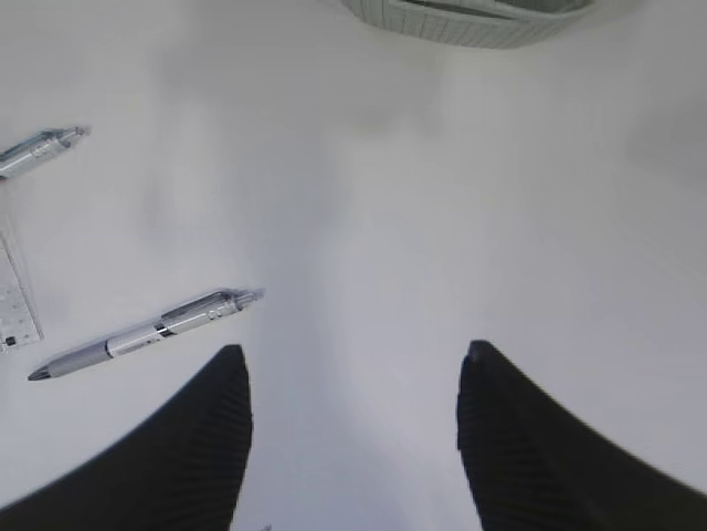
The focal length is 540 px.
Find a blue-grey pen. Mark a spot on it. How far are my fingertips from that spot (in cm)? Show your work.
Where the fingertips would meet: at (350, 357), depth ≈ 12.1 cm
Blue-grey pen: at (224, 303), depth ≈ 33.4 cm
Ahead = object depth - fingertip depth = 33.4 - 12.1 = 21.3 cm
Right of the fingertips ≈ -7.9 cm
Down from the fingertips ≈ 1.1 cm
Straight-line distance = √(ahead² + right² + down²) = √(21.3² + (-7.9)² + 1.1²) = 22.7 cm
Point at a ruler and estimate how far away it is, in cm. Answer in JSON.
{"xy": [18, 323], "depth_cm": 34.4}
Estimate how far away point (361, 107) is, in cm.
33.5
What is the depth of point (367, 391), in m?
0.343
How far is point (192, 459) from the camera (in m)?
0.082
